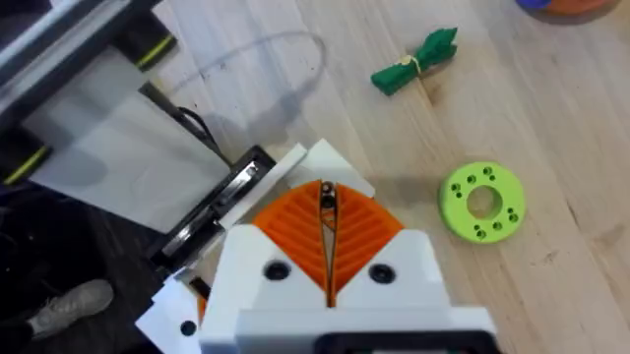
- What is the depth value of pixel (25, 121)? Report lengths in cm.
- 12.9 centimeters
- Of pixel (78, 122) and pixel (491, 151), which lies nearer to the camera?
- pixel (78, 122)
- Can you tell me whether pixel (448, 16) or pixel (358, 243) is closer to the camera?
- pixel (358, 243)
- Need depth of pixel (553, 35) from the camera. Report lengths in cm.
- 41.4 centimeters
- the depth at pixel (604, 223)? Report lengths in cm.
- 40.9 centimeters
